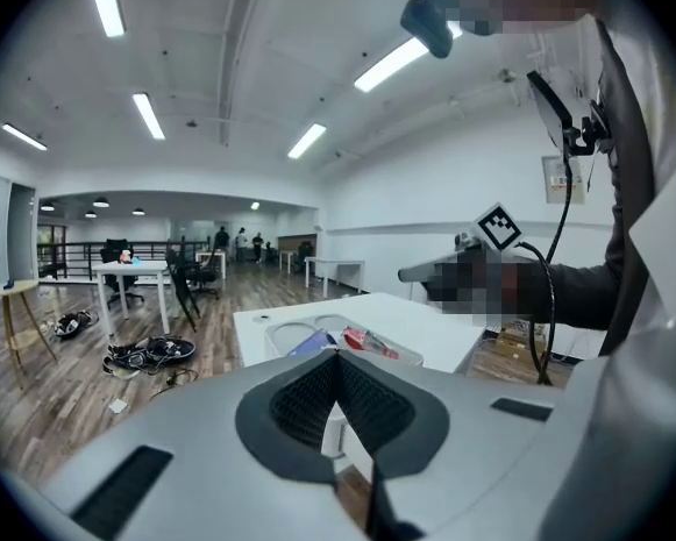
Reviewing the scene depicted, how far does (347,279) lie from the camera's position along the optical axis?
430.9cm

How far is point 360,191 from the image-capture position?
3613 mm

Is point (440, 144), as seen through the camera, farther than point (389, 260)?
No

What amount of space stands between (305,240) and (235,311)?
3971 mm

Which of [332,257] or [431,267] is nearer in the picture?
[431,267]

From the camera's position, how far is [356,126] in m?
2.64

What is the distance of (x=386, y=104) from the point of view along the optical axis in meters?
2.02

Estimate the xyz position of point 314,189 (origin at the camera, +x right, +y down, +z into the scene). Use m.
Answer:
(-0.651, -2.281, 4.616)

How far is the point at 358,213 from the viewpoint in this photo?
3.71 meters

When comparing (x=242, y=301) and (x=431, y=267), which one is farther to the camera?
(x=242, y=301)

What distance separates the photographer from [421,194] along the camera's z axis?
98.09 inches

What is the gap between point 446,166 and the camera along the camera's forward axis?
6.881ft

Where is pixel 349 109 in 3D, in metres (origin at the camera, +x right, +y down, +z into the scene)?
(0.195, -2.634, 2.259)

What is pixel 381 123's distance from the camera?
2.47 meters

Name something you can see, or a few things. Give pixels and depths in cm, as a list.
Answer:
- tray (285, 332): 33.2 cm

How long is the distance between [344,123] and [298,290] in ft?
11.31

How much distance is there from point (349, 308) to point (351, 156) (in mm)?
3703

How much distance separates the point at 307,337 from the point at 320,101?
337.6 centimetres
